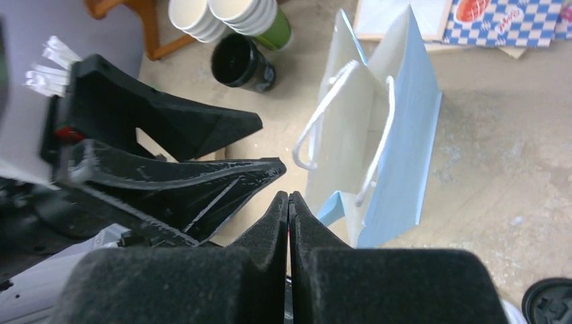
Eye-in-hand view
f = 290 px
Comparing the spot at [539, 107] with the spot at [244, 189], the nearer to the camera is the spot at [244, 189].
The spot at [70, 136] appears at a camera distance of fifteen centimetres.
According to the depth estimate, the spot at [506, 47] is forty centimetres from the camera.
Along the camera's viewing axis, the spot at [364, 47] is fifty-one centimetres out.
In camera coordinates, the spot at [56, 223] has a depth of seventeen centimetres.
